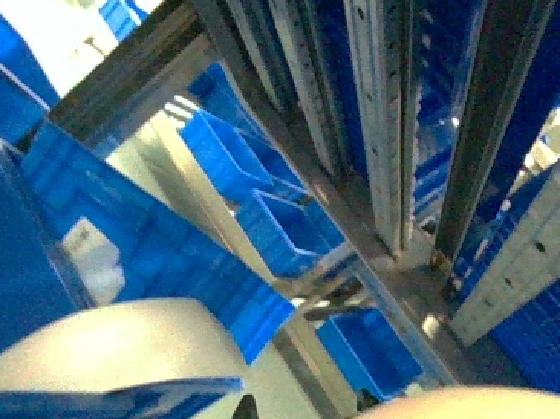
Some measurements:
Input: Say which is more distant from the camera: the surface at (228, 55) or the surface at (150, 207).
Output: the surface at (228, 55)
Input: Locate a crate wall and estimate the distance from the camera (mm).
Output: (184, 257), 724 mm
